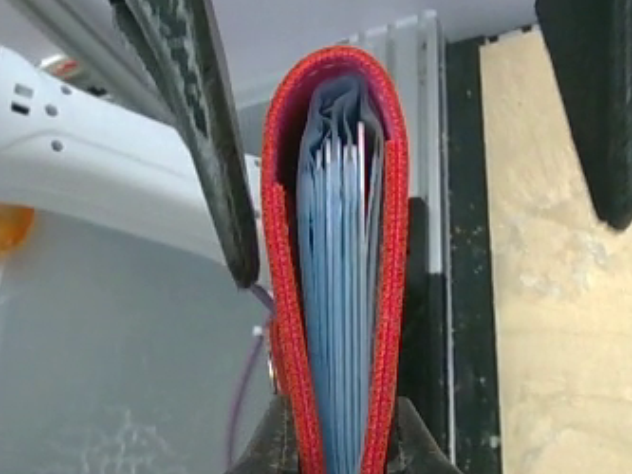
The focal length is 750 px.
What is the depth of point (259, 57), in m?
0.722
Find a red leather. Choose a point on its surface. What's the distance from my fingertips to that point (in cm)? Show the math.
Where the fingertips would meet: at (344, 407), depth ≈ 15.0 cm
Red leather: at (334, 61), depth ≈ 11.2 cm
Ahead = object depth − fingertip depth = 11.2 − 15.0 = -3.8 cm
Right of the fingertips ≈ -0.1 cm
Down from the fingertips ≈ -5.6 cm
Total distance = √(ahead² + right² + down²) = √((-3.8)² + (-0.1)² + (-5.6)²) = 6.8 cm
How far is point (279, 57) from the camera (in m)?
0.724
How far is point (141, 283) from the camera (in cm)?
71.8
